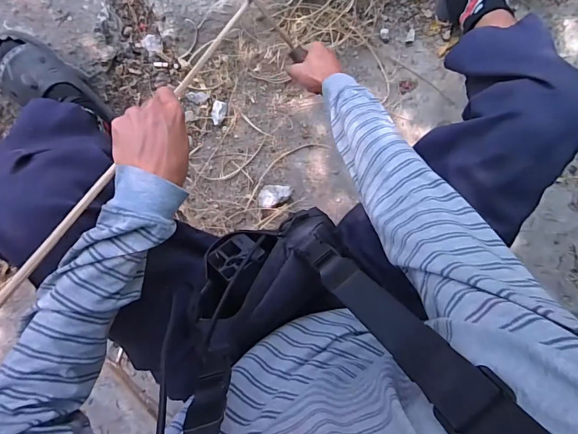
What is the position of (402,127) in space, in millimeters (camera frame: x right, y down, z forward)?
(268, -212, 943)

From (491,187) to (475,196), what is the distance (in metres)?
0.024

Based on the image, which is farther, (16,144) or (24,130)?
(24,130)

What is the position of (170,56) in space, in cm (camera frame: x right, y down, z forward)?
(-26.6, -36.0, 86.8)

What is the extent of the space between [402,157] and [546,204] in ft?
2.334

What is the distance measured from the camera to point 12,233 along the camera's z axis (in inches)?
15.72

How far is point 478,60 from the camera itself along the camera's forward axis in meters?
0.617

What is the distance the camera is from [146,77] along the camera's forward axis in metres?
0.884

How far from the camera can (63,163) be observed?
1.476 ft

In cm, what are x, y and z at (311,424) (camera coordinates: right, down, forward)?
(1.8, 17.2, 34.2)

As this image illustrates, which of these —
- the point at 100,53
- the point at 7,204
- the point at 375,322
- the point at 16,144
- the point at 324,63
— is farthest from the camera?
the point at 100,53

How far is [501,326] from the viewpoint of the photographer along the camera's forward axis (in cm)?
28.4

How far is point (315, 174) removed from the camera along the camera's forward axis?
3.163ft

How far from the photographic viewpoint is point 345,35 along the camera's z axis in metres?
0.873

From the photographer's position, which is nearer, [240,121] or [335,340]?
[335,340]

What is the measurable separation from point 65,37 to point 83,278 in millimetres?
661

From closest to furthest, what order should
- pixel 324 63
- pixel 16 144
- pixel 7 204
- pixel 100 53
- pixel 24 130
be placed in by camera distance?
1. pixel 7 204
2. pixel 16 144
3. pixel 24 130
4. pixel 324 63
5. pixel 100 53

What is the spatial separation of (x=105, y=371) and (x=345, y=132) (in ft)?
2.735

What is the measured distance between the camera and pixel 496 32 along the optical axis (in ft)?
2.070

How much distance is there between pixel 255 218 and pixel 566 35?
840 mm

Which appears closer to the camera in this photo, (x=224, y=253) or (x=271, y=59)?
(x=224, y=253)

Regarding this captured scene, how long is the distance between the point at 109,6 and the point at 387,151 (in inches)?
27.62

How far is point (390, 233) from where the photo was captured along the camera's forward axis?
43.7 centimetres
